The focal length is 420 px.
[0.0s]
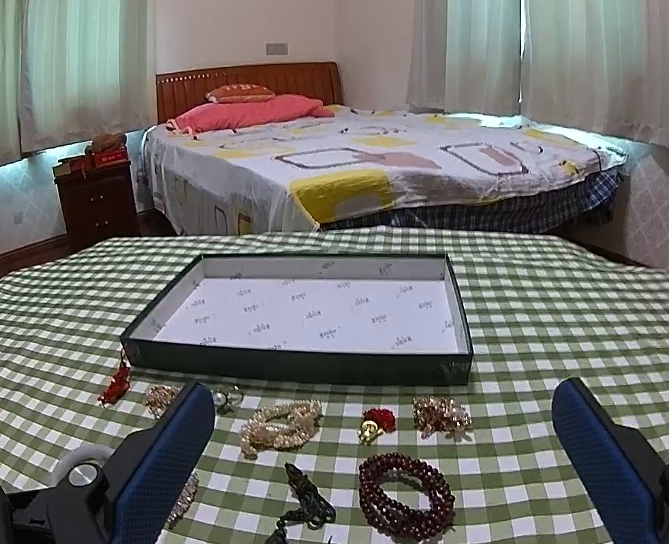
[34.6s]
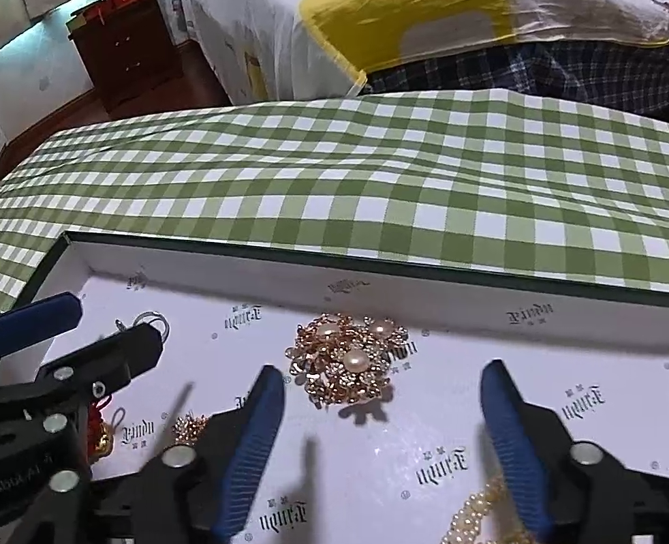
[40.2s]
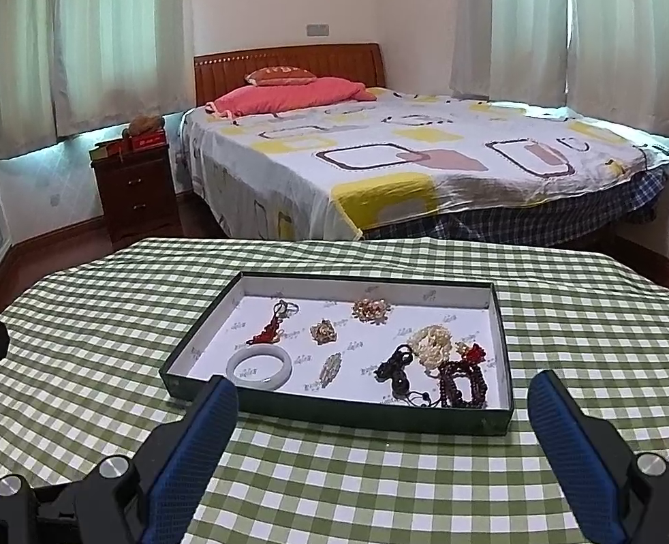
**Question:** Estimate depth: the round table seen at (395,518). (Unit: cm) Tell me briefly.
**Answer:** I'd say 26.4 cm.

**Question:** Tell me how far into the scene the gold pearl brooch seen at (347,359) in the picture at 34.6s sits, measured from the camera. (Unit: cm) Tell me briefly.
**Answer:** Depth: 15.5 cm.

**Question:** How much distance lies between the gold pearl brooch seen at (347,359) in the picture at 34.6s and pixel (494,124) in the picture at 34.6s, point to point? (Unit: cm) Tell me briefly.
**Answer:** Somewhere around 21.8 cm.

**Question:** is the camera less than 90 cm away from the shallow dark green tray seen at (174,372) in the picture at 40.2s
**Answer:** Yes.

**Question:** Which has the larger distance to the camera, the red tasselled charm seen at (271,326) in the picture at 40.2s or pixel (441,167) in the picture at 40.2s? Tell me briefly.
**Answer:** My answer is pixel (441,167) in the picture at 40.2s.

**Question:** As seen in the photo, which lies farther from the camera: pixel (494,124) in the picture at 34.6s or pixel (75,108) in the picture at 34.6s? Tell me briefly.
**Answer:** Pixel (75,108) in the picture at 34.6s, it's more distant.

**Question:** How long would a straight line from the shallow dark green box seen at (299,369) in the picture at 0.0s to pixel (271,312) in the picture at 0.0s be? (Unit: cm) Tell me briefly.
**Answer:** Approximately 13.1 cm.

